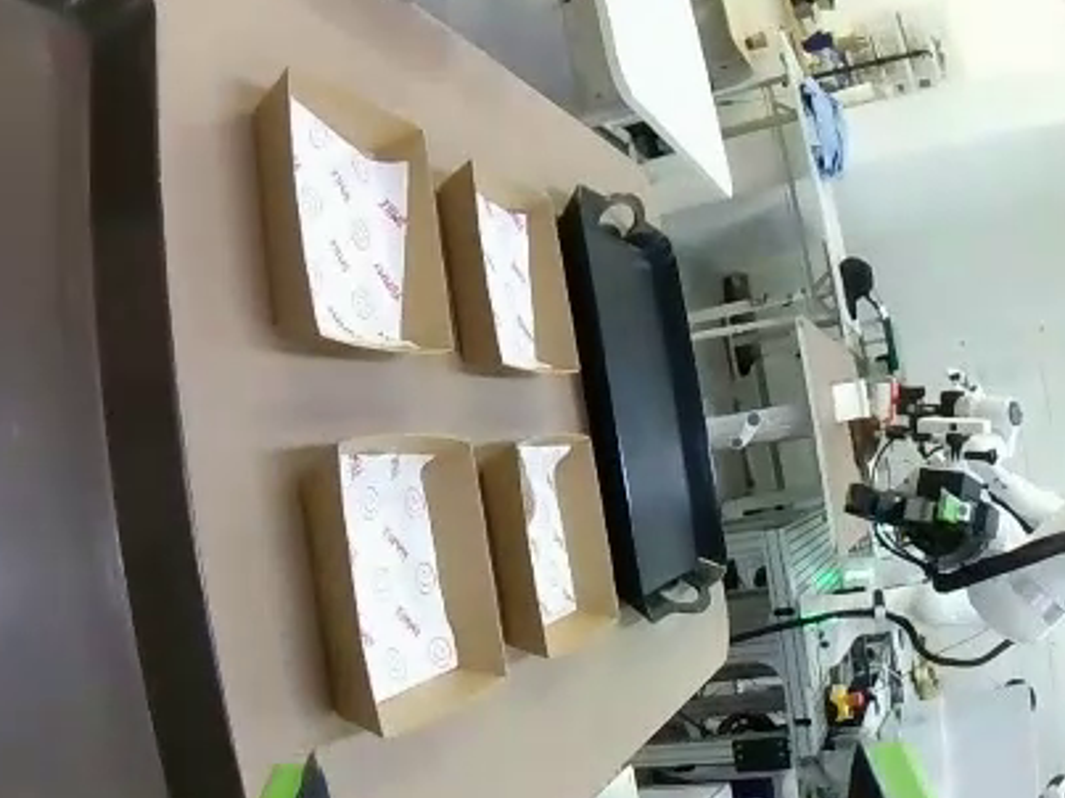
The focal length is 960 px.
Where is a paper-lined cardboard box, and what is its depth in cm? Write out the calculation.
Position in the image: (564, 492)
Edges: (532, 439), (566, 650)
Apparent span = √((566 - 532)² + (650 - 439)²) = 214 px
True span ≈ 15.0 cm
Distance from the camera = focal length · true span / apparent span = 960 · 15.0 / 214 = 67.3 cm
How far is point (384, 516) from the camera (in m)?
0.512
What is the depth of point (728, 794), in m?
2.415
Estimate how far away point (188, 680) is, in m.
0.341
